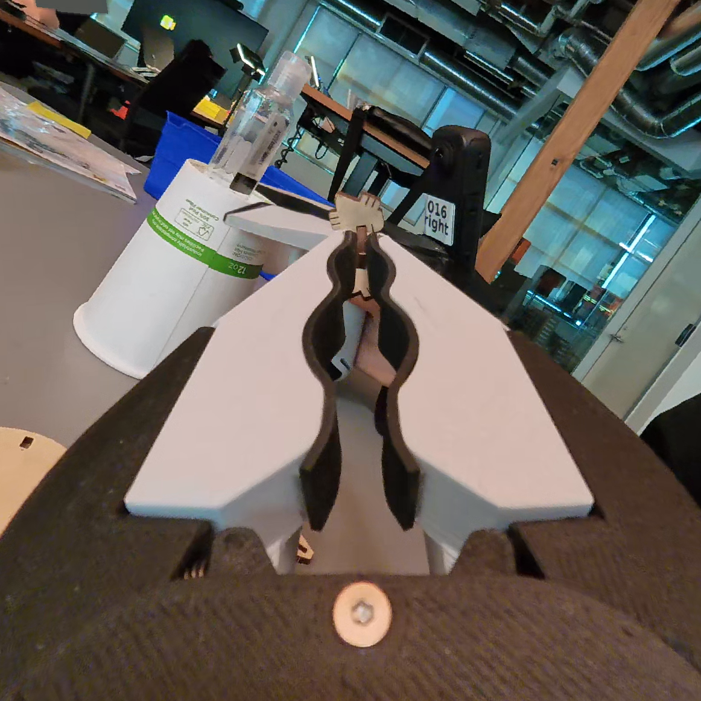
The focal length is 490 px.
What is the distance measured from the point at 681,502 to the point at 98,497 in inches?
3.08

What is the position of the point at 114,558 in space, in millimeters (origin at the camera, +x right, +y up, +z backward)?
(-28, -24, -64)

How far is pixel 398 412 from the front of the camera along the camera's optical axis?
0.262 feet

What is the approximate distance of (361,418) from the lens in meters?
0.38

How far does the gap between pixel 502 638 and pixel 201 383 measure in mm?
57

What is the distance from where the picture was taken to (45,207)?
0.39 meters

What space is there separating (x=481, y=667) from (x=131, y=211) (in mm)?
543

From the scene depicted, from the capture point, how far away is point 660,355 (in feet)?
10.21

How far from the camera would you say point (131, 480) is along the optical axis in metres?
0.07

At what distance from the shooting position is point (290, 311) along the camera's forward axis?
3.94 inches

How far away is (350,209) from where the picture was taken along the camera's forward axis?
142 millimetres

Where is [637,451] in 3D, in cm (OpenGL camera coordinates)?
(4.3, -1.4, -7.3)

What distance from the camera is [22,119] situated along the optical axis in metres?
0.55

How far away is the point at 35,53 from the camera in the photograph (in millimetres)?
2199

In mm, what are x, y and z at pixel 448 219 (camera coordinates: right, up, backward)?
(70, 95, -328)

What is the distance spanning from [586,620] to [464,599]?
0.01 meters
